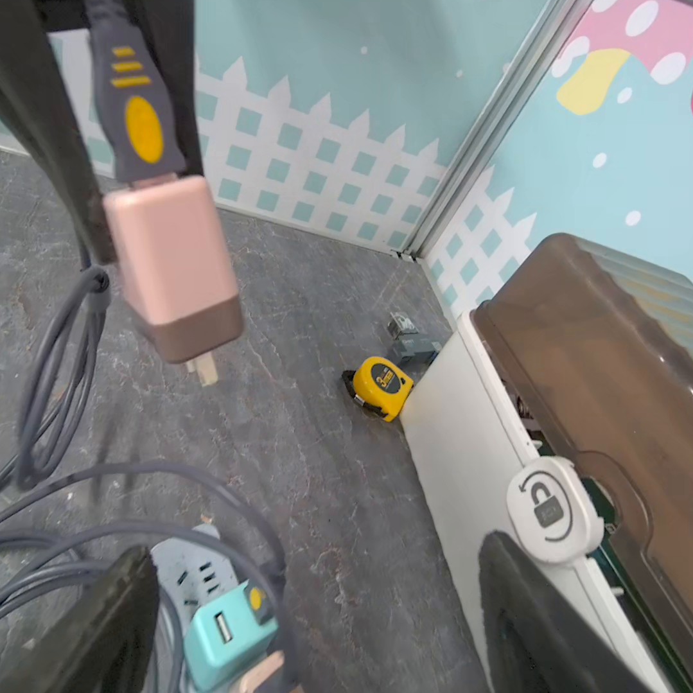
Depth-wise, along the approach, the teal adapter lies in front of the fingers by 0.061 m.
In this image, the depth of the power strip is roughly 0.258 m.
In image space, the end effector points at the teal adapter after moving down.
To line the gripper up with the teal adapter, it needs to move 0.038 m to the left.
